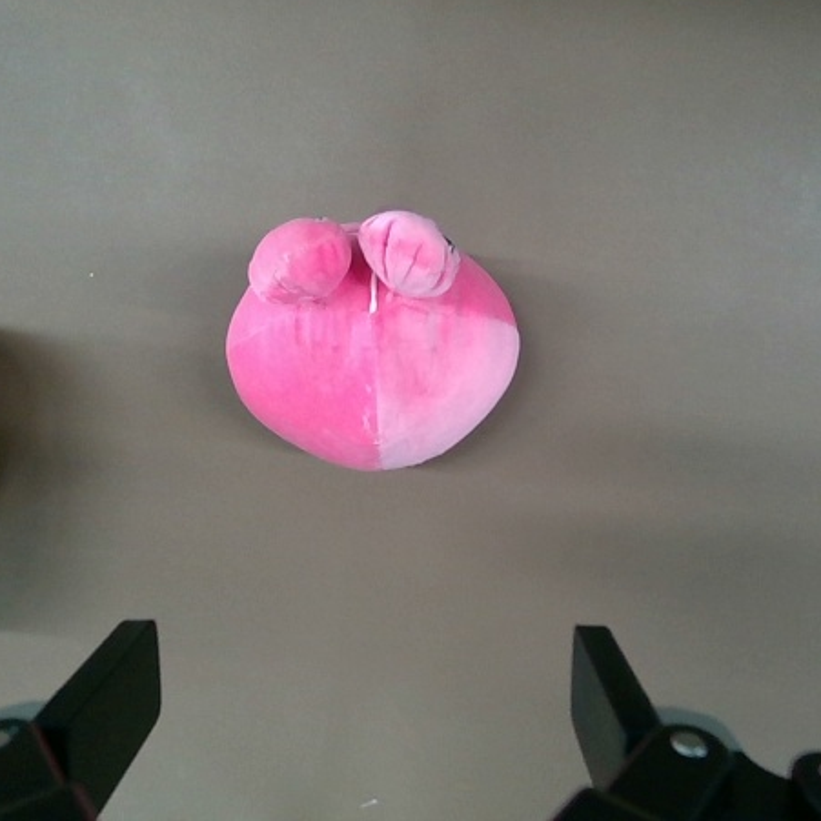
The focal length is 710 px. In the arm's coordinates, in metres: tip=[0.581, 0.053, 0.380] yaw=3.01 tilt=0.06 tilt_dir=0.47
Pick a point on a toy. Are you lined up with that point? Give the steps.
Toy: pixel (372, 346)
Where the gripper would land: (417, 421)
Error right in the image ≈ -0.024 m
Error up in the image ≈ 0.048 m
Image right, in the arm's axes = (cos(yaw), sin(yaw)) = (cos(3.01), sin(3.01)) = (-0.991, 0.131)
Image up, in the arm's axes = (-sin(yaw), cos(yaw)) = (-0.131, -0.991)
Move = error right × image right + error up × image up = -0.024 × (-0.991, 0.131) + 0.048 × (-0.131, -0.991) = (0.017, -0.051) m
New position = tip + move = (0.581, 0.053) + (0.017, -0.051) = (0.598, 0.002) m
Length of the move = √(0.017² + (-0.051)²) = 0.054 m
Lined up (within 0.02 m)? 0.054 ≥ 0.02, so no
